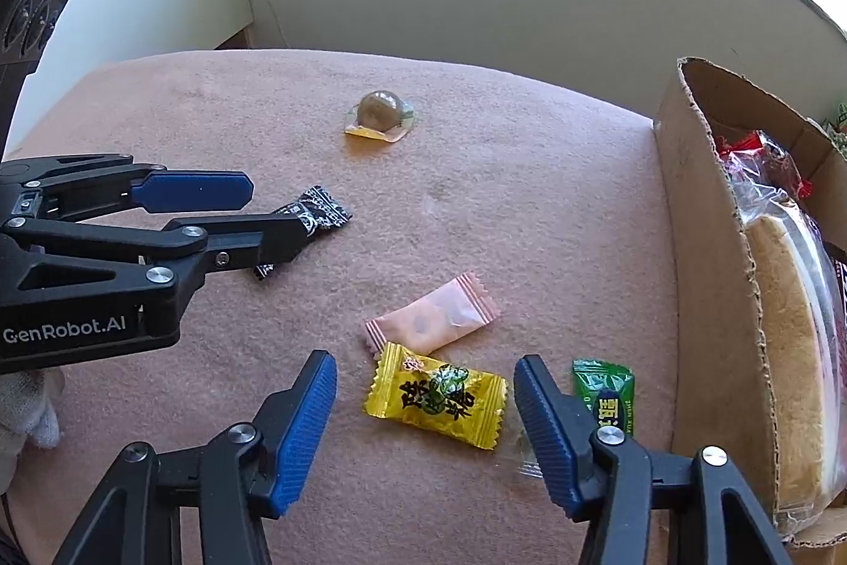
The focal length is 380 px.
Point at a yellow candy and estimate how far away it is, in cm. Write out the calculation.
Pixel: (417, 390)
Edges: (428, 429), (449, 363)
Size in the image = sqrt((449 - 428)^2 + (429 - 363)^2) = 69 px
Actual size ≈ 2.3 cm
Distance = focal length * actual size / size in the image = 380 * 2.3 / 69 = 12.7 cm
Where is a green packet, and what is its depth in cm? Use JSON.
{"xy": [605, 385], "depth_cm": 12.5}
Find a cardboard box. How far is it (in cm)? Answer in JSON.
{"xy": [724, 407], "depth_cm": 8.3}
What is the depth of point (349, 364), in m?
0.134
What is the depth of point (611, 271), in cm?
15.7
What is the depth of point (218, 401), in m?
0.123
